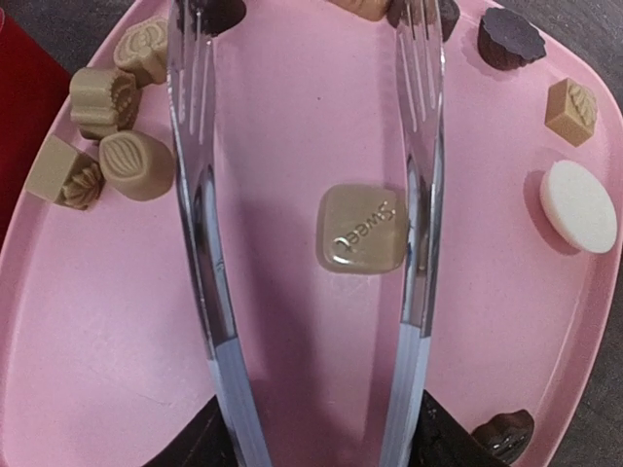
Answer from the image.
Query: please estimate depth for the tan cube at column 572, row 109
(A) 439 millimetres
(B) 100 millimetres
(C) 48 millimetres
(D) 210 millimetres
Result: B
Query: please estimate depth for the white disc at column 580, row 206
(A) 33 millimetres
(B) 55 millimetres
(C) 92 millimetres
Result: C
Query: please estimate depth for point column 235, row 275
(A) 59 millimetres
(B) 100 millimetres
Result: B
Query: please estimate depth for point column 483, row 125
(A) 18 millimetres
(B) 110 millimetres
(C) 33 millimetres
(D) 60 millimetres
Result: B
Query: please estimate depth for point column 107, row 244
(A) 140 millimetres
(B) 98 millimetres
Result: B
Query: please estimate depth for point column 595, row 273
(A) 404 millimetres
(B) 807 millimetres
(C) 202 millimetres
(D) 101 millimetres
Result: D
